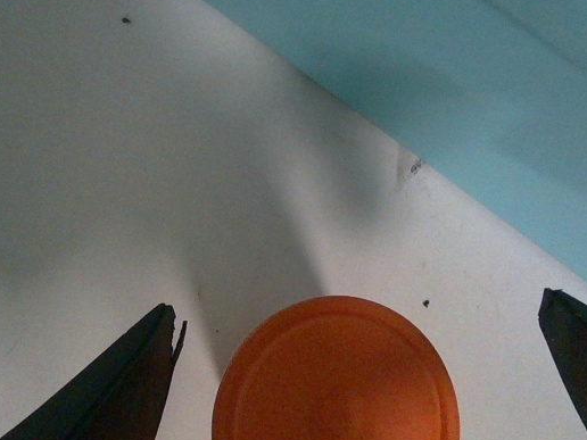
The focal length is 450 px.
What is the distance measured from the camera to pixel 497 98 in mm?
121

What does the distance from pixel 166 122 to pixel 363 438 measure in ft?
0.451

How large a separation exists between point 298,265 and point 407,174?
0.059 meters

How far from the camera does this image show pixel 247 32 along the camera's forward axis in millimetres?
186

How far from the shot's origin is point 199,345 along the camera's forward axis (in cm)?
15.9

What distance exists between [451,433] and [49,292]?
0.444ft

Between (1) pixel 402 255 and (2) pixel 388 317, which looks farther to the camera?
(1) pixel 402 255

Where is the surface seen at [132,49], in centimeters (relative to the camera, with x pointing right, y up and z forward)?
(-6.6, 7.0, 18.4)

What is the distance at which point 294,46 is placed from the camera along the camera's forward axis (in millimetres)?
169

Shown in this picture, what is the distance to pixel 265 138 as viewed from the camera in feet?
0.592

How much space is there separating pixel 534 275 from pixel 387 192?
68mm

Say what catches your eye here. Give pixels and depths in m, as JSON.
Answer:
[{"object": "orange cylinder", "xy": [336, 395], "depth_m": 0.085}]

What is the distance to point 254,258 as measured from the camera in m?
0.168

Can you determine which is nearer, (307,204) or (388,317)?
(388,317)

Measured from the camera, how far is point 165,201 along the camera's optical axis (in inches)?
6.69

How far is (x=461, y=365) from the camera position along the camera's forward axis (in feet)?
0.550

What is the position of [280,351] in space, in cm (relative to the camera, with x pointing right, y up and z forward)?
(-0.2, -2.5, 8.6)

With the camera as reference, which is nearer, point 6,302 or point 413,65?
point 413,65
